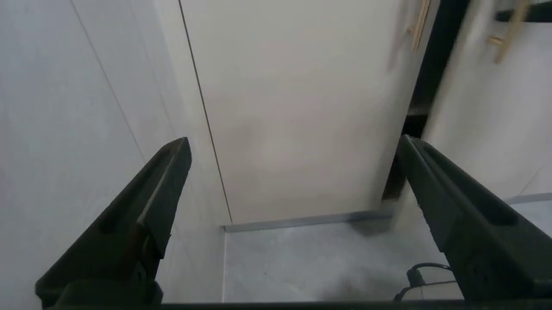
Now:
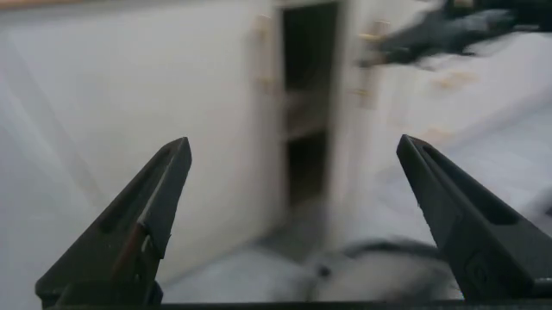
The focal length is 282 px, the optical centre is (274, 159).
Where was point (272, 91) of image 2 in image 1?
[411, 45]
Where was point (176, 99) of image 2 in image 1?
[302, 29]
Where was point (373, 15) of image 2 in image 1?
out of view
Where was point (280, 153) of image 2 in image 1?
[394, 126]
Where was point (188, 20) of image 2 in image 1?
out of view
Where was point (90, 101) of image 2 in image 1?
[220, 12]
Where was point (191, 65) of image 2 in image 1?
out of view
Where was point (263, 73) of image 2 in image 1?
[408, 19]
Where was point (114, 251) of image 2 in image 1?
on the gripper
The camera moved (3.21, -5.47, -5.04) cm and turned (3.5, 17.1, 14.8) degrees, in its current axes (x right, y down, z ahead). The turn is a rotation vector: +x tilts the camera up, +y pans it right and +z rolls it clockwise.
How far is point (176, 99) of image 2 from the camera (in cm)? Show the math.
Same point in image 1: (302, 29)
Lens distortion: small
Corrected for the turn = (302, 29) rotated by (-3.5, -17.1, -14.8) degrees = (186, 54)
Shift in y = 54 − 99 = -45 px
Pixels from centre = 54 − 159 = -105 px
Depth = (focal length × move down − pixels from centre × move ahead) / shift = (282 × (-5.47) − (-105) × (-5.04)) / (-45) = (-1542.54 − 529.2) / (-45) = -2071.74 / (-45) = 46.0 cm
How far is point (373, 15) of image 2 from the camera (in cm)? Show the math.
Same point in image 1: out of view, so can't triangulate
Depth by eye ≈ 57.0 cm
